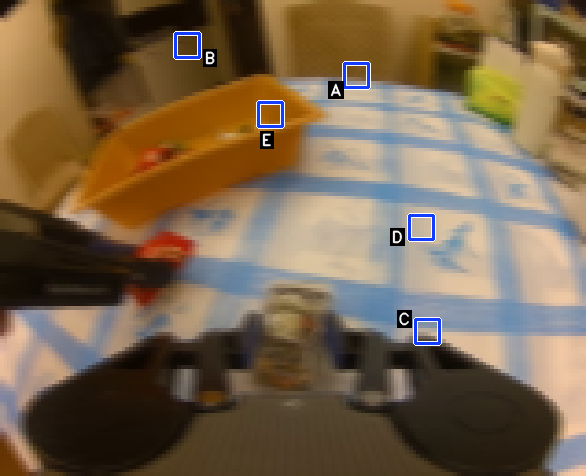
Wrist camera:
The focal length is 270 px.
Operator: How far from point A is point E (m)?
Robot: 0.84
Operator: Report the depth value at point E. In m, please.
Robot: 0.35
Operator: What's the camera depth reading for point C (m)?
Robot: 0.17
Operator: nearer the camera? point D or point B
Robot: point D
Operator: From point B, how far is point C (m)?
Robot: 2.91
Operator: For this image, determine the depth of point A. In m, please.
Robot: 0.93
